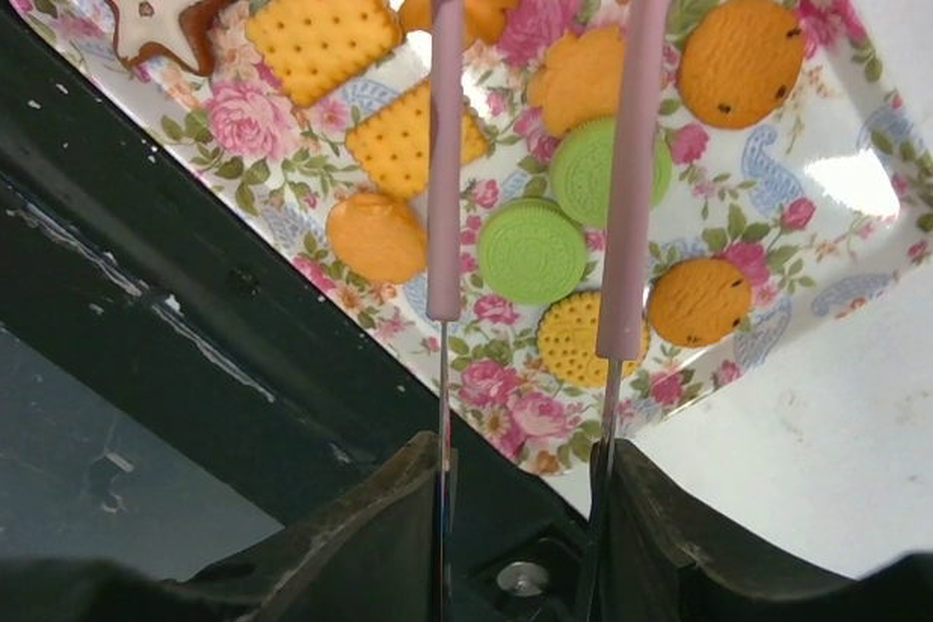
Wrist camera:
Does moving the green round at (532,248) a short way to the left in the image take it farther from the orange round at (745,46)?
yes
When a scanner sweeps this picture from top to bottom, does it reach the orange round at (745,46) earlier than the green round at (532,248)?
yes
If I nudge the orange round at (745,46) closer to the green round at (532,248), which way does it travel in the photo, left or right?
left
